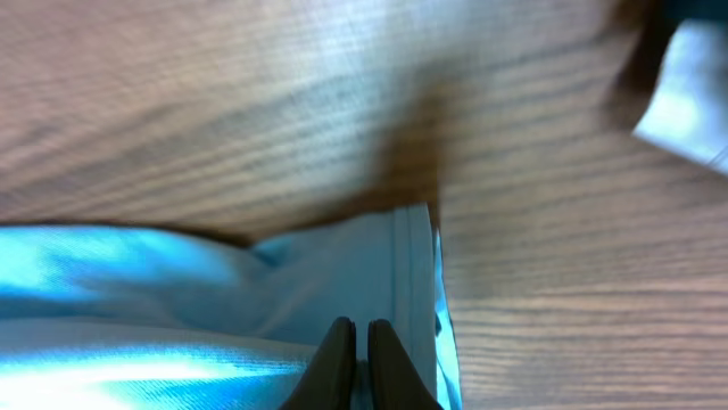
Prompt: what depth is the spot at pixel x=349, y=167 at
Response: Around 7.0 in.

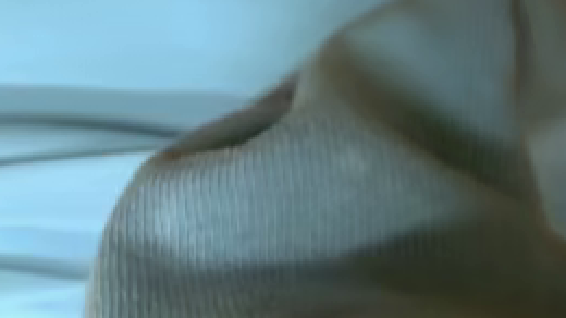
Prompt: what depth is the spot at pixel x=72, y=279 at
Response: Around 9.3 in.

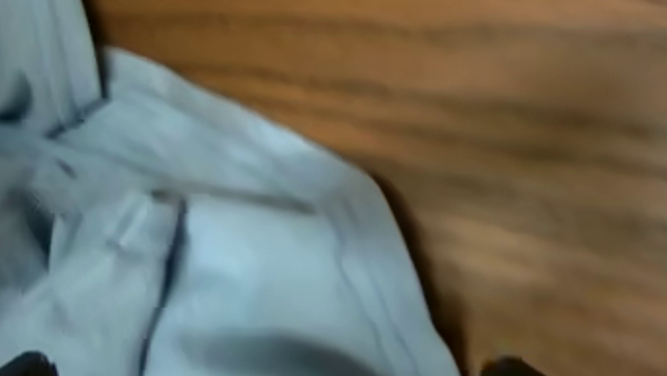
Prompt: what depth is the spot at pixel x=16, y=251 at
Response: Around 7.2 in.

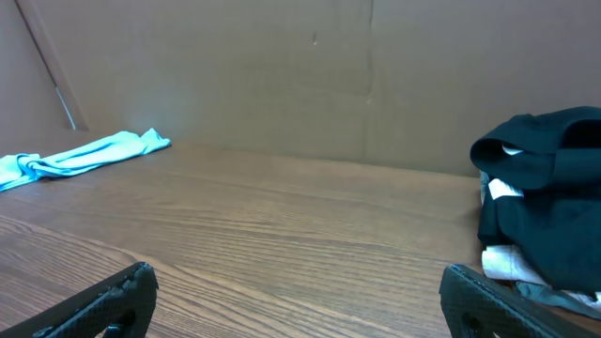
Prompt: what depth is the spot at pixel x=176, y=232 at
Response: Around 17.2 in.

